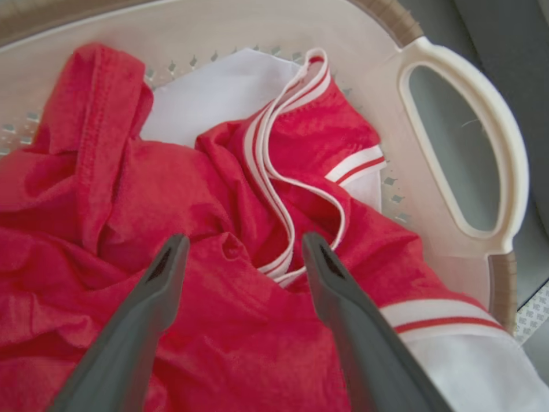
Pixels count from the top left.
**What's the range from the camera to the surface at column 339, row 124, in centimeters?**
17.8 centimeters.

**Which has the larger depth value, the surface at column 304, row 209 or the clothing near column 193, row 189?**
The surface at column 304, row 209.

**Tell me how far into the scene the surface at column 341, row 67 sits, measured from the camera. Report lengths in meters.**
0.181 meters.

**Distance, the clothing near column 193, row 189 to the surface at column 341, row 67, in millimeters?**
117 millimeters.

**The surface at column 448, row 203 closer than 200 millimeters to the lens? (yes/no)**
Yes.

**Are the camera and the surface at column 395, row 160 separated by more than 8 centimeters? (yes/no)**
Yes.

